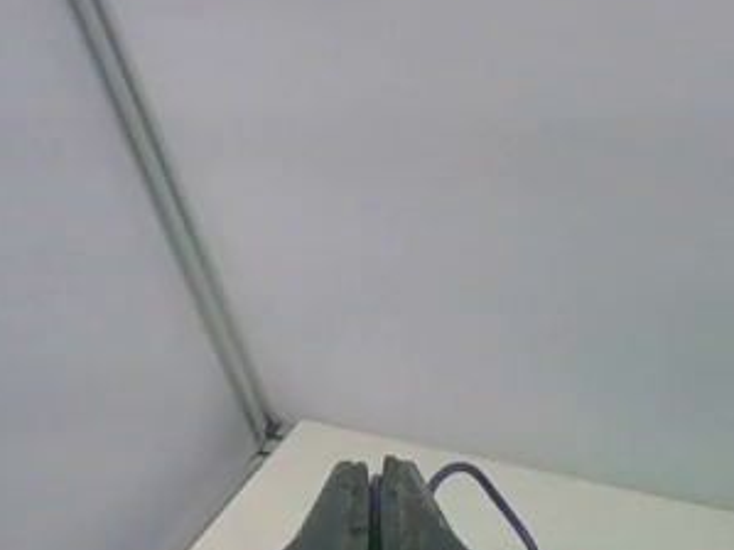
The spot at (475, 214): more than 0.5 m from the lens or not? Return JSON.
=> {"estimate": true}
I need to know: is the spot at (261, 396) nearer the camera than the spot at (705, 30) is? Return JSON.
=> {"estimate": false}
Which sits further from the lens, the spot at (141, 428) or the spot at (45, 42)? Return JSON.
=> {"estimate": "spot at (141, 428)"}
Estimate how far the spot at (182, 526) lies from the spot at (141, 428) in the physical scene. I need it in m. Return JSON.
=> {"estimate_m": 0.155}
